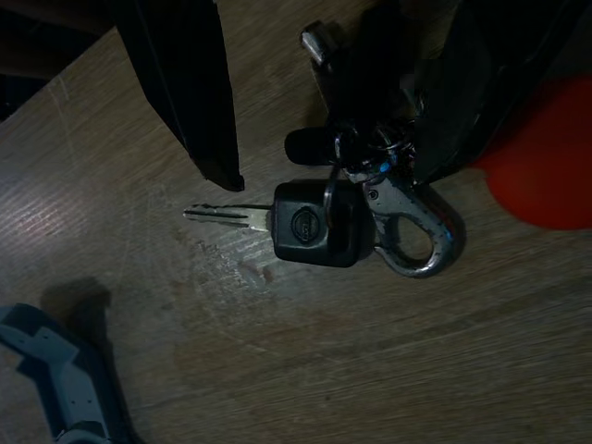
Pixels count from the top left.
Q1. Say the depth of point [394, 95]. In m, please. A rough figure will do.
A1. 0.12 m.

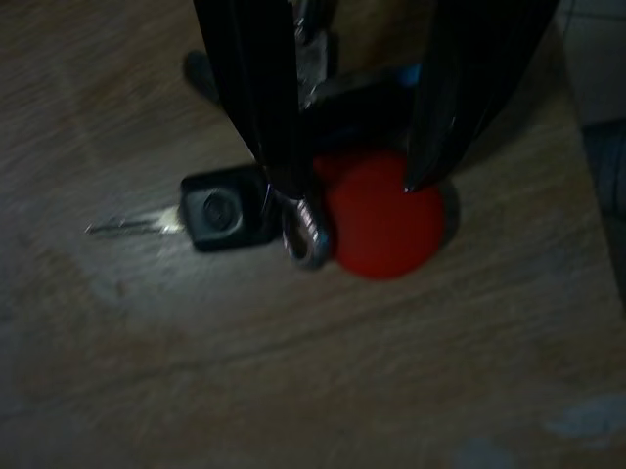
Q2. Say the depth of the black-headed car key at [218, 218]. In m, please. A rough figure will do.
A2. 0.13 m.

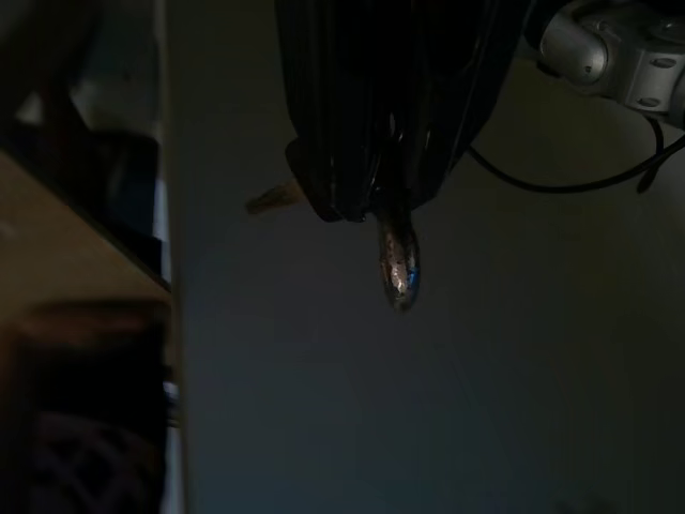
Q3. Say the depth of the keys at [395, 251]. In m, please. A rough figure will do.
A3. 0.10 m.

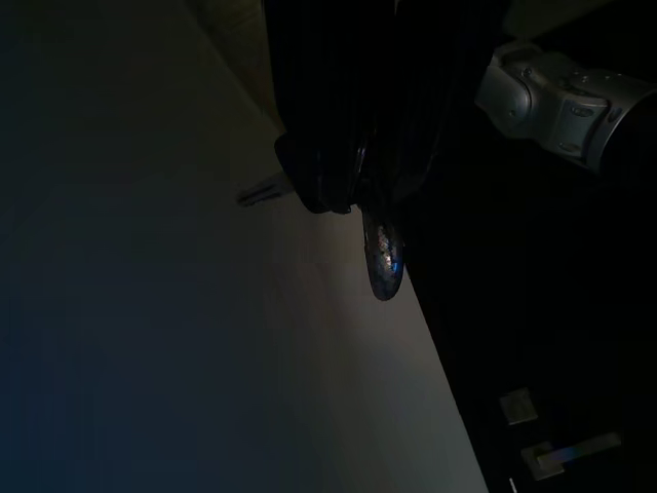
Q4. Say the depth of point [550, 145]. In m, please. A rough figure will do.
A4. 0.28 m.

